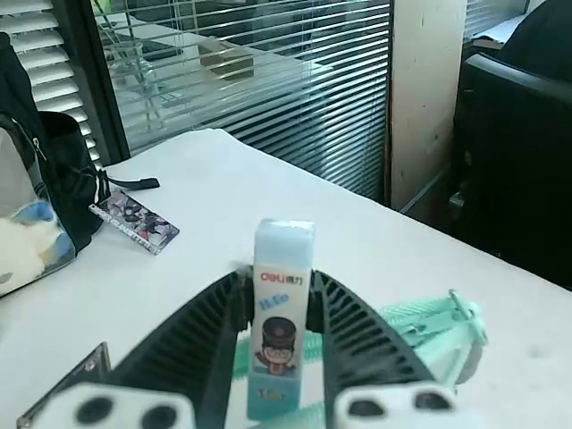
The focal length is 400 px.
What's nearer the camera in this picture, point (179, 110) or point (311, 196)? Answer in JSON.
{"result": "point (311, 196)"}
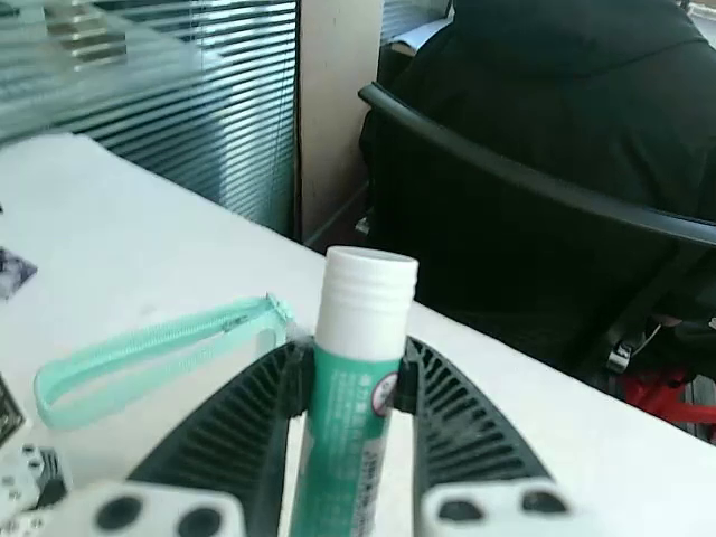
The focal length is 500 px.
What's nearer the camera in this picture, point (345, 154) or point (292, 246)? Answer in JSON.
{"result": "point (292, 246)"}
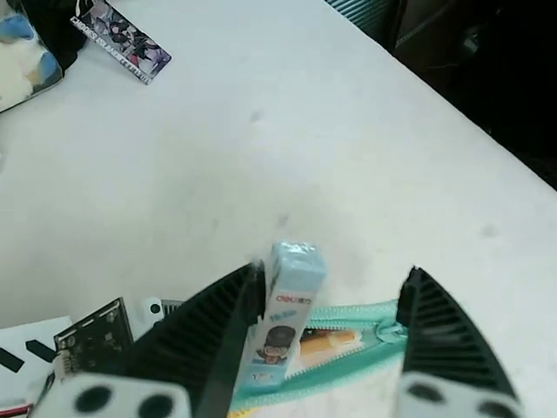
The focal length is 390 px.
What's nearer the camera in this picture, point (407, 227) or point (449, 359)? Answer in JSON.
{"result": "point (449, 359)"}
